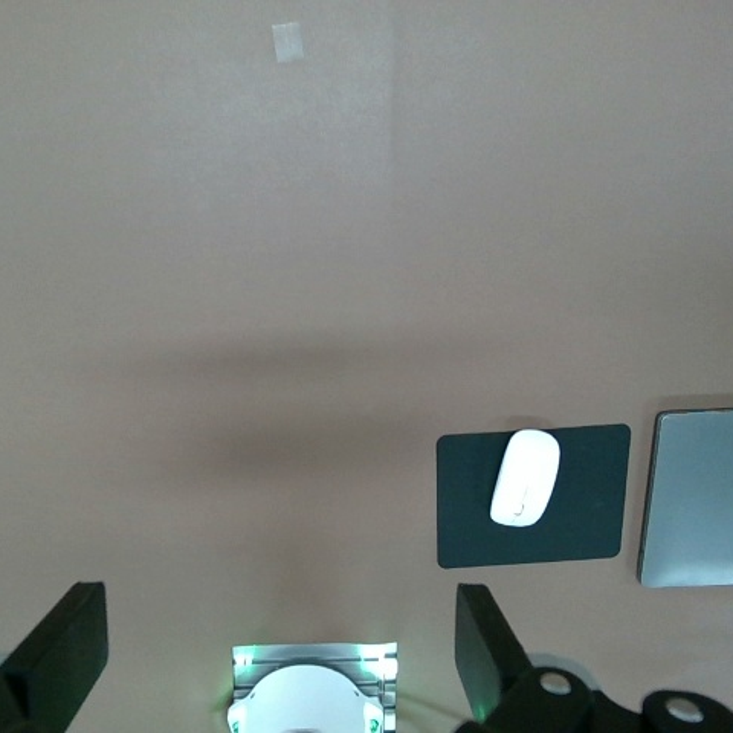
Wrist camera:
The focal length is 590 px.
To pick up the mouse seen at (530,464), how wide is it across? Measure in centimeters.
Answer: 6.0 cm
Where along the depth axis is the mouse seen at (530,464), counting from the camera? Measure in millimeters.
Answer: 621 mm
